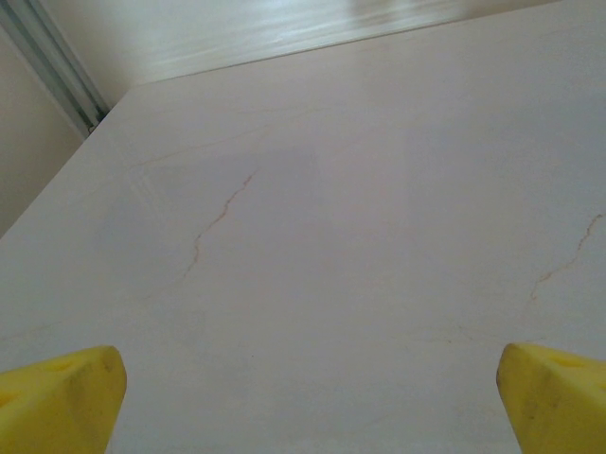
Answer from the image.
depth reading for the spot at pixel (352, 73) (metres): 0.356
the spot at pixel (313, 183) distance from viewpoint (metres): 0.253
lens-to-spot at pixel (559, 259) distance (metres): 0.174
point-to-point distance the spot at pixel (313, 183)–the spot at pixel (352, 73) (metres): 0.162
